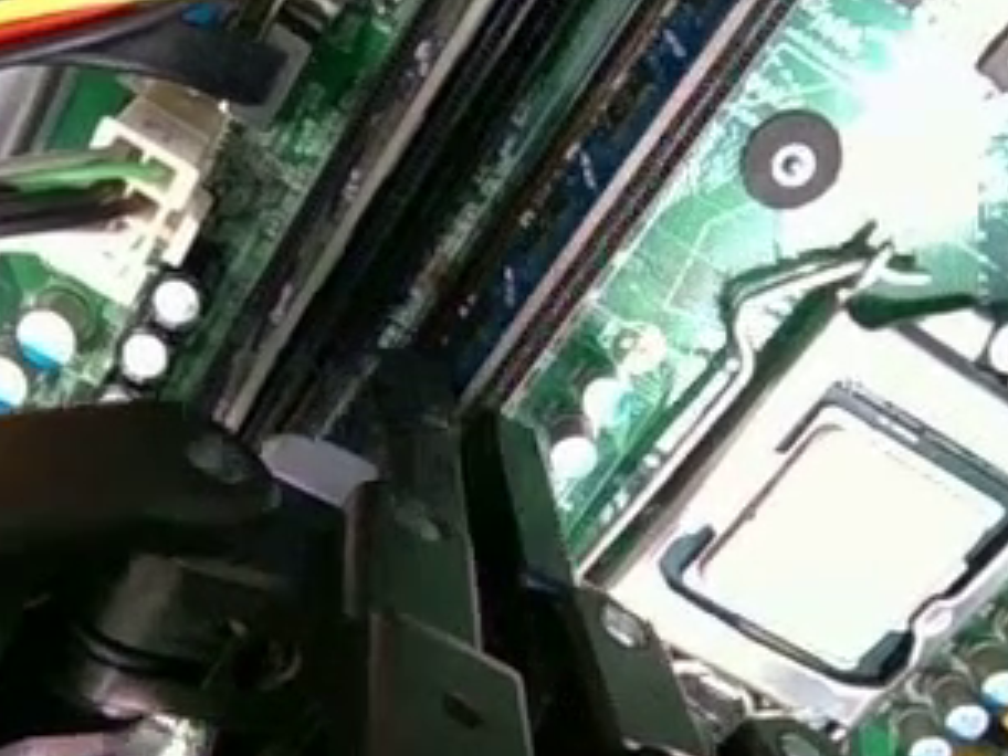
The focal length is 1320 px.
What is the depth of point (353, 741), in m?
0.09
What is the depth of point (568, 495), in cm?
18.5
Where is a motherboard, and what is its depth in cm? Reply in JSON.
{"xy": [890, 154], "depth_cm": 15.7}
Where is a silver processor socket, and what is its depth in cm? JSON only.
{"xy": [877, 479], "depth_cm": 17.4}
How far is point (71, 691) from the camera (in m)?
0.11
